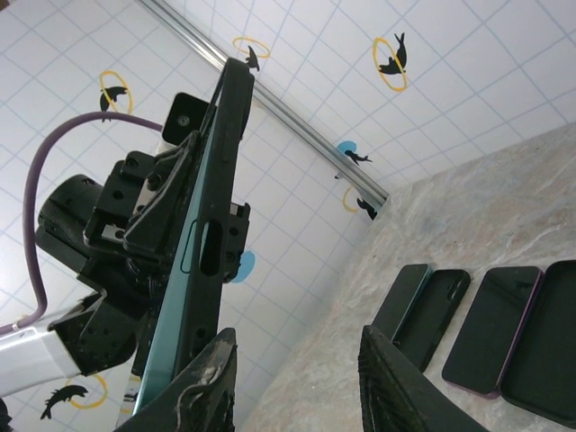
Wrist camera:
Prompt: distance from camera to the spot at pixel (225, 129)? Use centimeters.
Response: 13.0 cm

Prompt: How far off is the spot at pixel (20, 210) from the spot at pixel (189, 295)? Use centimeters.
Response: 80.3 cm

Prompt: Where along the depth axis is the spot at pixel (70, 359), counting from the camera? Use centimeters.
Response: 30.6 cm

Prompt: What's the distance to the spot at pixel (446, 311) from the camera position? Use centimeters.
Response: 43.7 cm

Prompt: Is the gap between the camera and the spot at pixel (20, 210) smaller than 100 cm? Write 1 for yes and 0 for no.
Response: 1

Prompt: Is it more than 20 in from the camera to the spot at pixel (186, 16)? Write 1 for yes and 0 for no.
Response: 1

